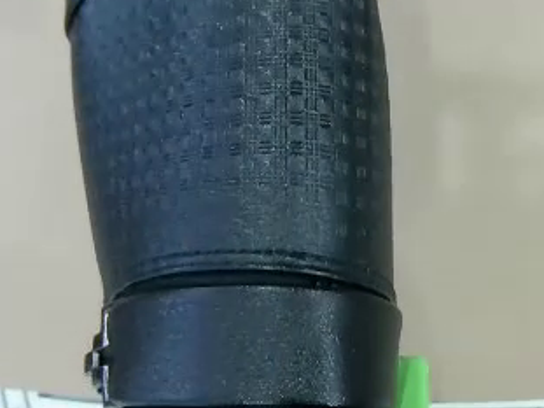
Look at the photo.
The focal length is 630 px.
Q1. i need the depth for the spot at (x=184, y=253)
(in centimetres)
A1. 11.5

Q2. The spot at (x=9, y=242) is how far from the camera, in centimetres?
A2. 37.0

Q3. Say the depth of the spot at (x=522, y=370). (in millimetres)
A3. 301

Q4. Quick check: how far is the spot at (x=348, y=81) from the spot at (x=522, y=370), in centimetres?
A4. 23.9

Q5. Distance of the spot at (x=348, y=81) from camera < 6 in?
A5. Yes.

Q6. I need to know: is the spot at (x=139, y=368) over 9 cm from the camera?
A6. Yes.

